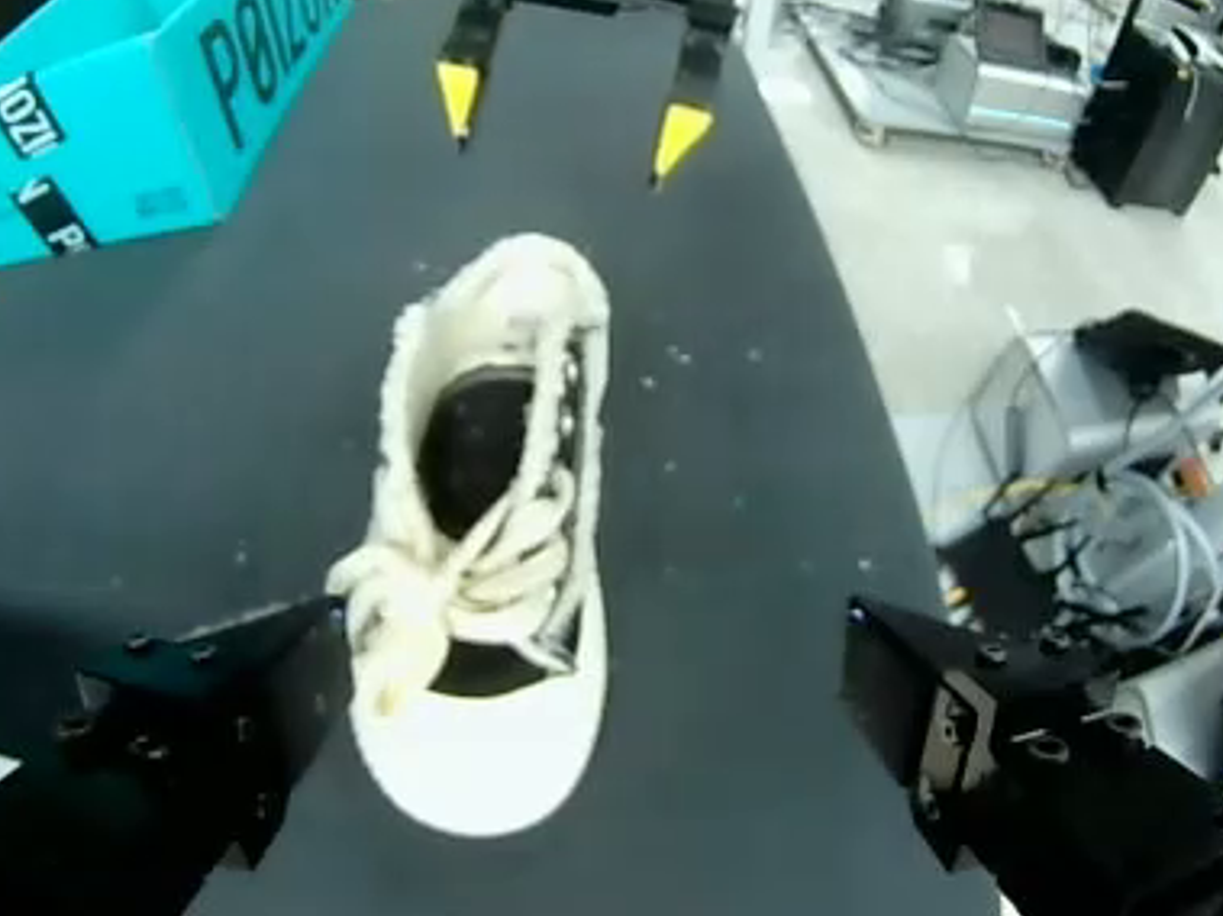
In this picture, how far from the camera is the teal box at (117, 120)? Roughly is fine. 345 mm
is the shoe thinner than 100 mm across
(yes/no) Yes
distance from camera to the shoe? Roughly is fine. 199 mm
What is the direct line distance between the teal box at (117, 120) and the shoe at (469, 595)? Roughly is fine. 386 mm
